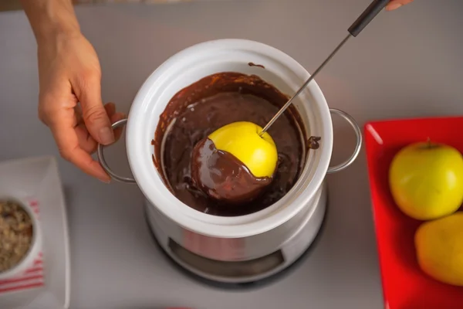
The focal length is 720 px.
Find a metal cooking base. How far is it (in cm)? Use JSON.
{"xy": [247, 283], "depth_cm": 69.2}
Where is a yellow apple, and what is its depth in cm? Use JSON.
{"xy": [248, 147], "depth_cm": 61.2}
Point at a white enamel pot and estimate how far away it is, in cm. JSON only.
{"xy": [204, 67], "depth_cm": 63.8}
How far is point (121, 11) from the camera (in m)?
0.804
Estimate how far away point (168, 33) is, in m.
0.790
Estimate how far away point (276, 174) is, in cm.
64.7
